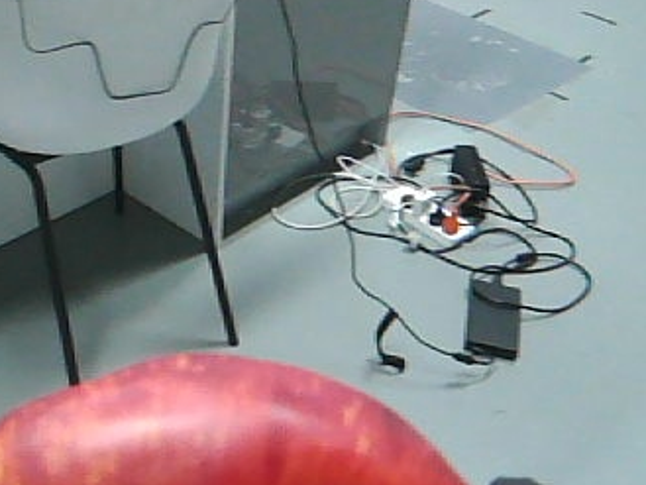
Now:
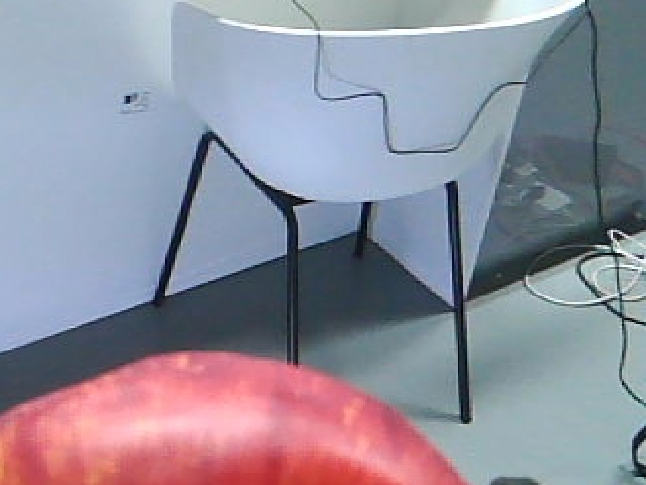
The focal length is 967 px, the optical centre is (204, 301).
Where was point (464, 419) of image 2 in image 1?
[232, 342]
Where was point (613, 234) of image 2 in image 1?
[343, 161]
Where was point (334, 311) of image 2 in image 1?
[102, 266]
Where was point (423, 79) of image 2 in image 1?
[125, 25]
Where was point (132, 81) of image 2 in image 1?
out of view
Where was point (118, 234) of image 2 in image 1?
out of view
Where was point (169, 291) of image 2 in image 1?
out of view
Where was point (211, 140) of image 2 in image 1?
out of view
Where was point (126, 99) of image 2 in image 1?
out of view
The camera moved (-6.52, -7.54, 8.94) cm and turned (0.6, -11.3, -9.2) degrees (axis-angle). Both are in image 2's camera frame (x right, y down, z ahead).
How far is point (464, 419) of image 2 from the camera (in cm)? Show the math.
Match in image 1: (232, 342)
Lens distortion: small
Without the rotation = (232, 342) rotated by (-0.6, 11.3, 9.2) degrees = (418, 373)
Shift in x = 418 - 464 = -46 px
Pixels from centre = 418 - 204 = 214 px
Depth = (focal length · move right - pixels from centre · move ahead) / shift = (967 · (-6.52) - 214 · 8.94) / (-46) = (-6304.84 - 1913.16) / (-46) = -8218 / (-46) = 178.7 cm
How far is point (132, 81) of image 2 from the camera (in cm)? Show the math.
Match in image 1: out of view, so can't triangulate
Estimated depth ≈ 161.2 cm
